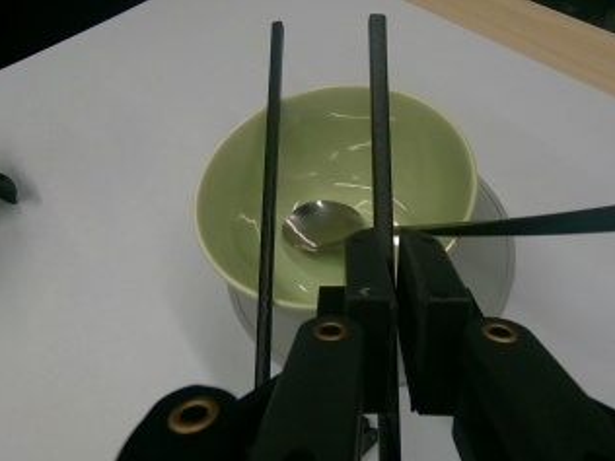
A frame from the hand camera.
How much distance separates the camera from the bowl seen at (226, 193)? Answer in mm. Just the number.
209
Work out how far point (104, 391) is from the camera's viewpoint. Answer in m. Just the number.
0.225
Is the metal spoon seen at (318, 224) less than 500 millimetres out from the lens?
yes
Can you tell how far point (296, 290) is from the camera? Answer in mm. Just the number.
218
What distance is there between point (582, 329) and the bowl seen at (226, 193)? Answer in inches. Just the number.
7.3
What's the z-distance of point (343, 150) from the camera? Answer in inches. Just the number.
9.2
